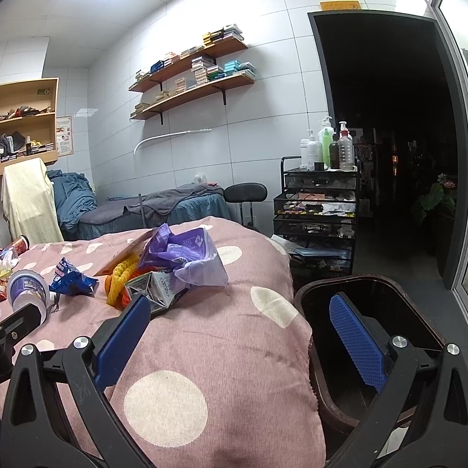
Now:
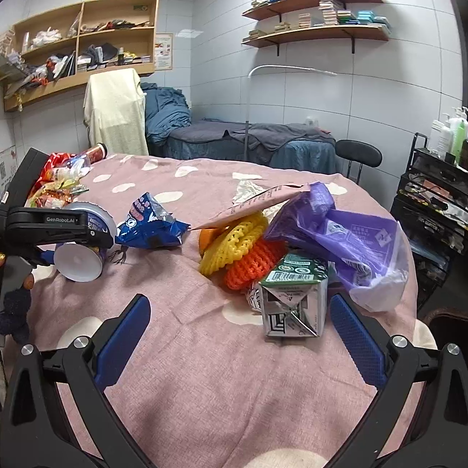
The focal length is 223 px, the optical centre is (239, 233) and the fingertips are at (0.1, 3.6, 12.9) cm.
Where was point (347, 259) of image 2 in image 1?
[173, 259]
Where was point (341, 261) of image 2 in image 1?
[173, 262]
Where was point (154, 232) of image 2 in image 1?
[72, 281]
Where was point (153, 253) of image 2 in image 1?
[75, 298]
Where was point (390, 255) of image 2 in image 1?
[205, 249]
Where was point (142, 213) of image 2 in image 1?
[62, 270]
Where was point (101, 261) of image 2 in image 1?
[44, 307]
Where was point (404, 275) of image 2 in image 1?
[214, 256]
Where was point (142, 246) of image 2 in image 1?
[66, 292]
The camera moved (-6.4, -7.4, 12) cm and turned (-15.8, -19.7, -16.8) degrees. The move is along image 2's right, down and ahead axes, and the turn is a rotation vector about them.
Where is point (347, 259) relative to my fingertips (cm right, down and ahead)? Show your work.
In image 1: (173, 259)
Lens distortion: too large to triangulate
Depth by eye: about 15.6 cm
Right of the camera: about 8.2 cm
Down from the camera: about 2.0 cm
Offset = (right, down, depth) - fingertips = (8.2, 2.0, 15.6) - (0.1, 3.6, 12.9) = (8.1, -1.6, 2.7) cm
Between the fingers? no
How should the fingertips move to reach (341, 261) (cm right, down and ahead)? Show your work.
In image 1: (173, 262)
Lens distortion: too large to triangulate
Depth by eye: about 16.4 cm
Right of the camera: about 8.1 cm
Down from the camera: about 2.2 cm
Offset = (right, down, depth) - fingertips = (8.1, 2.2, 16.4) - (0.1, 3.6, 12.9) = (8.0, -1.4, 3.5) cm
Between the fingers? no
